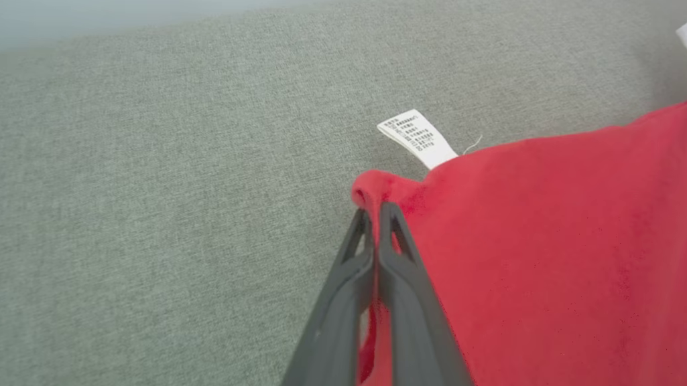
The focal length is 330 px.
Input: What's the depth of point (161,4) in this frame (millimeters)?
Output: Maybe 346 mm.
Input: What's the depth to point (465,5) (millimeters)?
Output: Estimated at 270 mm.
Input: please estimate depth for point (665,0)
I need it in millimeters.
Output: The camera is 313 mm from point (665,0).
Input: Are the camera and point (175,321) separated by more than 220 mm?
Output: Nope
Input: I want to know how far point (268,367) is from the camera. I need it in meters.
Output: Looks like 0.132 m.
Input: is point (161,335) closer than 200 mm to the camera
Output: Yep
